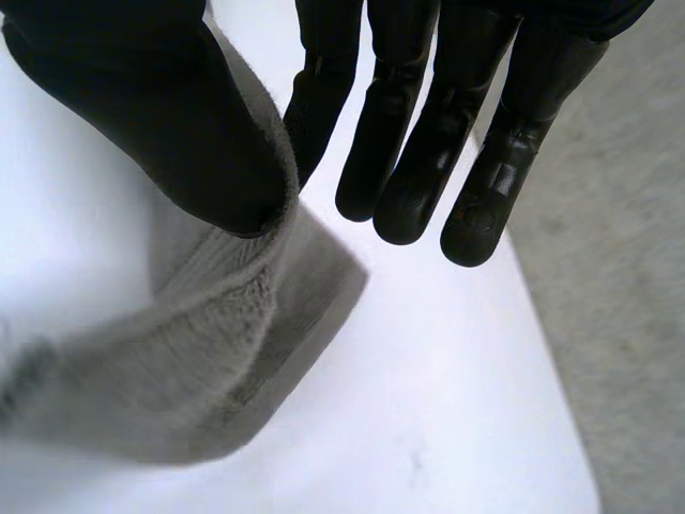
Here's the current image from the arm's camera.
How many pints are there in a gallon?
Eight pints
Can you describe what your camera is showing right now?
My black robotic hand is over a white surface, with a piece of grey fabric by the thumb and a grey floor off to the right.
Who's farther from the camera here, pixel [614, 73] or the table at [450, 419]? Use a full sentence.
Comparing how far pixel [614, 73] and the table at [450, 419] are from the camera, the farther is pixel [614, 73].
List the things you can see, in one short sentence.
I can see my robotic hand, a piece of cloth, a tabletop and the floor.
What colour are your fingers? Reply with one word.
Black
